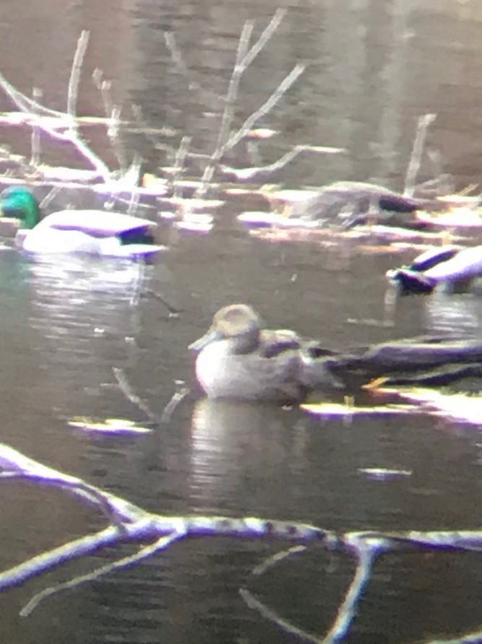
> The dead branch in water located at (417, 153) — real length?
0.21m.
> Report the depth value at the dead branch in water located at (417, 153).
3.51m.
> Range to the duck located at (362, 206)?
3.49m.
